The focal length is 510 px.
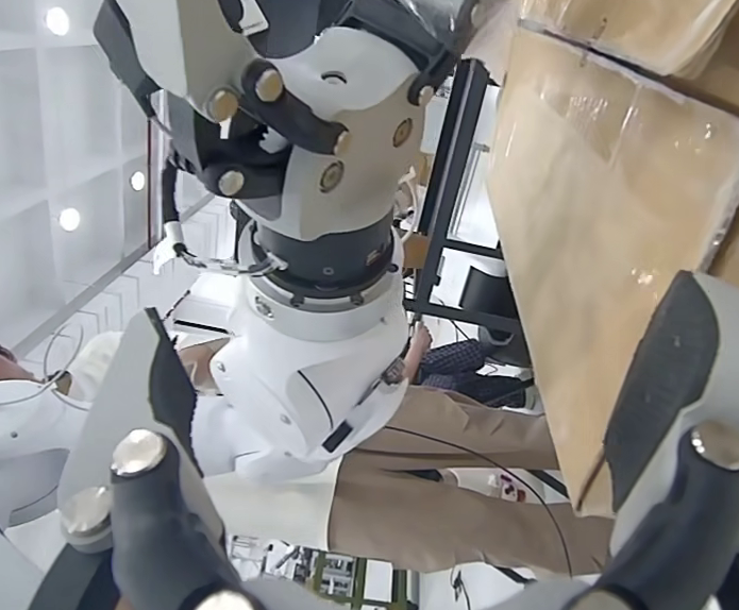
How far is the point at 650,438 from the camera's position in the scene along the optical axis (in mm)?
80

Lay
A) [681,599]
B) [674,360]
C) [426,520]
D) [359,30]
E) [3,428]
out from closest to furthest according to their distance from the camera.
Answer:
[681,599] < [674,360] < [359,30] < [3,428] < [426,520]

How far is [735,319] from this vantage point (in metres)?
0.078

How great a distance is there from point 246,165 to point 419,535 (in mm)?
938

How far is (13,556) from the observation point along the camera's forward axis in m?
0.438

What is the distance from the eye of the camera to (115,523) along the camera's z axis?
0.077 m

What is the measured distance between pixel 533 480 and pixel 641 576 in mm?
1140

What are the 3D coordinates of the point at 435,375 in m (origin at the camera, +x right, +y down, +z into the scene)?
(0.214, 0.254, 1.762)

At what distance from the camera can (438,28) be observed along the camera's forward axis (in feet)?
0.582

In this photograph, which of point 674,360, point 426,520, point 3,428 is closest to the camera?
point 674,360

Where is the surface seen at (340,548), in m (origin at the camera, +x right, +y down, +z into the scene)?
(-0.053, 0.441, 0.974)

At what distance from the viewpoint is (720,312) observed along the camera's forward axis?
0.260 feet

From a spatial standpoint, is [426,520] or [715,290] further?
[426,520]

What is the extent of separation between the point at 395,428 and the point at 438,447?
9.7 centimetres

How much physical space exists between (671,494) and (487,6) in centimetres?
16.7

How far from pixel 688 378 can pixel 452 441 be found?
981 millimetres

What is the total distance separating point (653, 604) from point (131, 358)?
0.094 m

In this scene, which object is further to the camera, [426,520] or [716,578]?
[426,520]

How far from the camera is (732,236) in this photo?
109 mm

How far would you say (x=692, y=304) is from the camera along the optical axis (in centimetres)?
8.5

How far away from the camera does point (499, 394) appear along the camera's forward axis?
5.788ft

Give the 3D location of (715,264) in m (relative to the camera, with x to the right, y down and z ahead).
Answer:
(0.082, -0.008, 0.112)

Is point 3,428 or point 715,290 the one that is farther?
point 3,428
